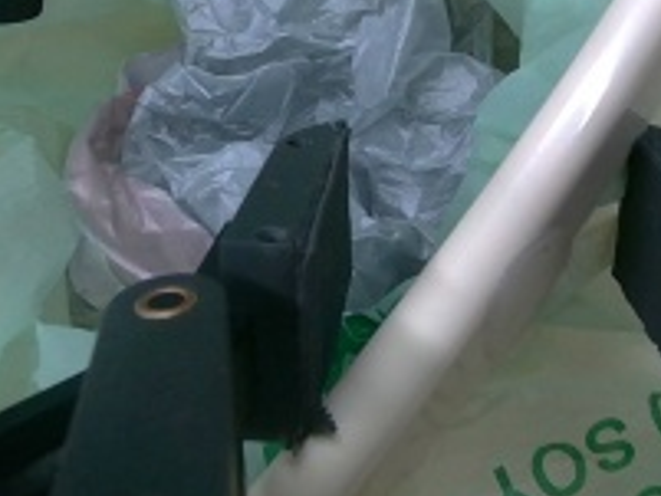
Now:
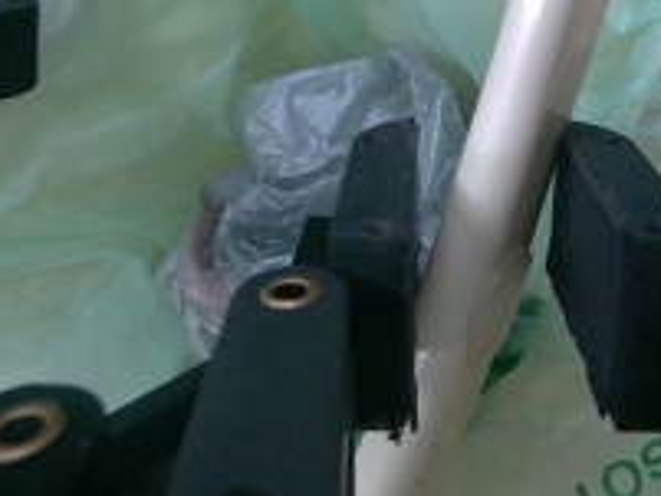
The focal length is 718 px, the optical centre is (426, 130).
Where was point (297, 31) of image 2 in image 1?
out of view
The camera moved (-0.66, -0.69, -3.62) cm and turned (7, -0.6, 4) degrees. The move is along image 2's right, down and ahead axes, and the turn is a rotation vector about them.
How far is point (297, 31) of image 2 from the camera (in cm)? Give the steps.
Same point in image 1: out of view, so can't triangulate
Depth ≈ 23.5 cm
